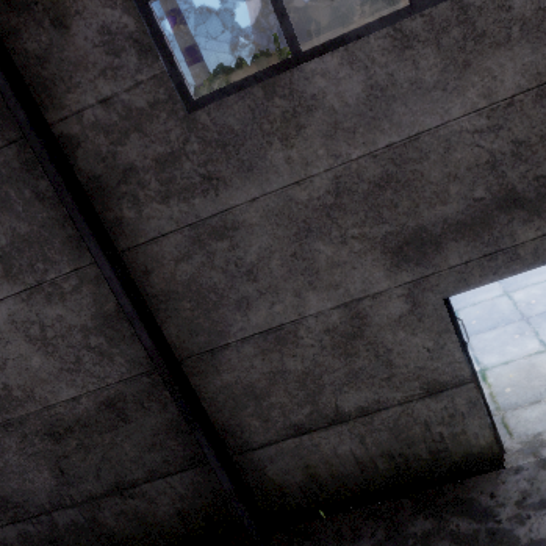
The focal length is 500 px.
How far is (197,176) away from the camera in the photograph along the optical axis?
4822 mm

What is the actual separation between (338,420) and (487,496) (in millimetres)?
1763

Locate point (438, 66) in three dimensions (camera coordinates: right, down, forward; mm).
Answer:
(1453, -1808, 4122)

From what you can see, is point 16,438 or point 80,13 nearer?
point 80,13

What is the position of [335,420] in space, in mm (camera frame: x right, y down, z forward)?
(717, 1604, 5633)

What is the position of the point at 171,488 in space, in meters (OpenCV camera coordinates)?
(-1.17, 2.53, 6.32)

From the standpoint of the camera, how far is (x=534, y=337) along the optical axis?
746cm

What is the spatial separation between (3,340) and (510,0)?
6.06m

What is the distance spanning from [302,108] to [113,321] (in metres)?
3.00

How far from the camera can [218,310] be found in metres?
5.33

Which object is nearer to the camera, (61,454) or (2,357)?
(2,357)

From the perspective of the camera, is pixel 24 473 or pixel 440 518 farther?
pixel 24 473

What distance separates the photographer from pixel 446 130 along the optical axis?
4308mm

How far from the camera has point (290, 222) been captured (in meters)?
4.86

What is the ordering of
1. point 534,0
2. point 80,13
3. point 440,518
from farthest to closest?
point 440,518
point 80,13
point 534,0

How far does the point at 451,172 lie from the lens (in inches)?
175

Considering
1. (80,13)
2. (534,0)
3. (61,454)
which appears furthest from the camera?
(61,454)

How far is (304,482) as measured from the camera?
601 cm

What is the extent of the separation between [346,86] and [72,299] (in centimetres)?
356

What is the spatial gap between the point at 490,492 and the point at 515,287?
468cm

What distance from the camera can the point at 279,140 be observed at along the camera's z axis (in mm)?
4576

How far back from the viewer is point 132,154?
484cm

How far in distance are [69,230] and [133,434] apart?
2.46m
